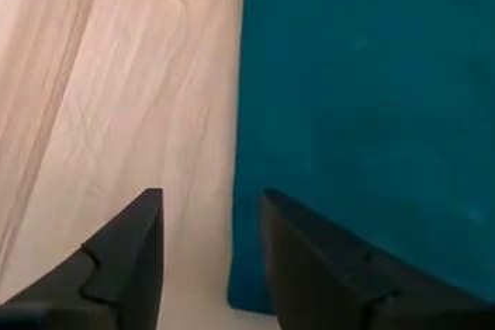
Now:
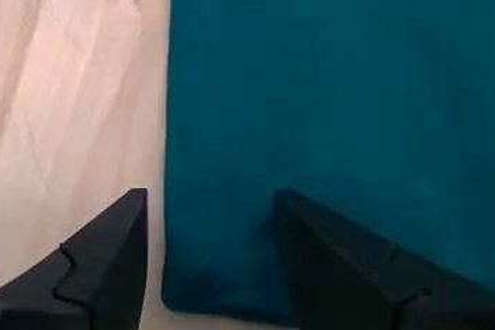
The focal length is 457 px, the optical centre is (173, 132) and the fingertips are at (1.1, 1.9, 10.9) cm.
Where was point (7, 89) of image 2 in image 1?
[62, 72]
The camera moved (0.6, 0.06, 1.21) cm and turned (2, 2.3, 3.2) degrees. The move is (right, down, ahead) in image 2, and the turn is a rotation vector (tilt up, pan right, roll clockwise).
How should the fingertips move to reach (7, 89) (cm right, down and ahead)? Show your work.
Match in image 1: (62, 72)
Lens distortion: small
With the camera's turn undone = (62, 72) rotated by (-2, -2.3, -3.2) degrees = (40, 94)
Parallax in x = 40 − 7 = 33 px
Pixels from centre = 40 − 173 = -133 px
Depth = (focal length × move right − pixels from centre × move ahead) ÷ parallax = (457 × 0.6 − (-133) × 1.21) ÷ 33 = (274.2 − (-160.93)) ÷ 33 = 435.13 ÷ 33 = 13.2 cm
Right of the camera = (x − centre x) × depth ÷ focal length = (7 − 173) × 13.2 ÷ 457 = -4.8 cm
Down from the camera = (y − centre y) × depth ÷ focal length = (89 − 132) × 13.2 ÷ 457 = -1.2 cm
Offset = (right, down, depth) − fingertips = (-4.8, -1.2, 13.2) − (1.1, 1.9, 10.9) = (-5.9, -3.1, 2.3) cm
Would closing now pinch that exact spot? no
